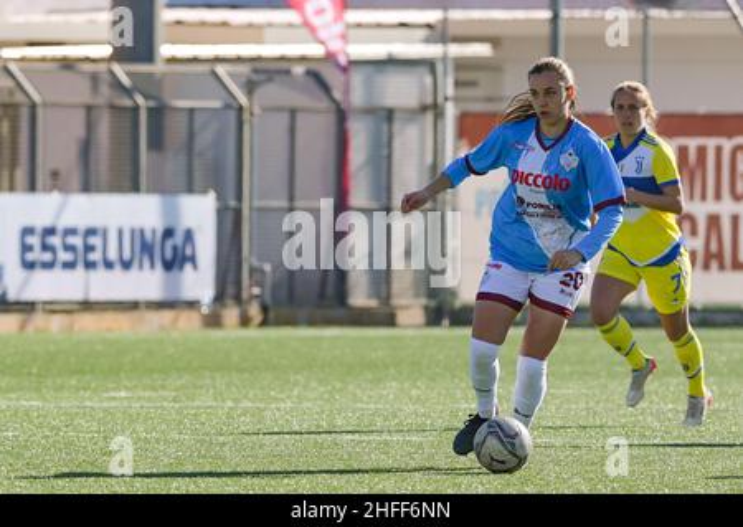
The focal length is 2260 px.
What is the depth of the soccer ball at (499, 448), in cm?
1021.1
